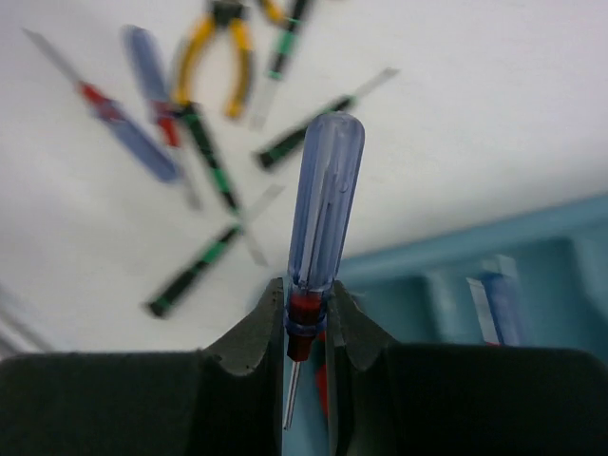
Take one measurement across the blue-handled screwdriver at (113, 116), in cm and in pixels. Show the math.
Actual size ≈ 17.0 cm
Edge pixels: (32, 31), (174, 180)
Size in pixels = √((174 − 32)² + (180 − 31)²) = 206 px
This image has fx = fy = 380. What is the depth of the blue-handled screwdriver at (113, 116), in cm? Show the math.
Distance from the camera = focal length × actual size ÷ size in pixels = 380 × 17.0 ÷ 206 = 31.4 cm
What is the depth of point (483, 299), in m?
0.32
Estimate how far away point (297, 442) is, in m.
0.22
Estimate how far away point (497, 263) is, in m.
0.32
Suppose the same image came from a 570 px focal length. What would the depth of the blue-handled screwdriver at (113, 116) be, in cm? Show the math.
Distance from the camera = focal length × actual size ÷ size in pixels = 570 × 17.0 ÷ 206 = 47.0 cm
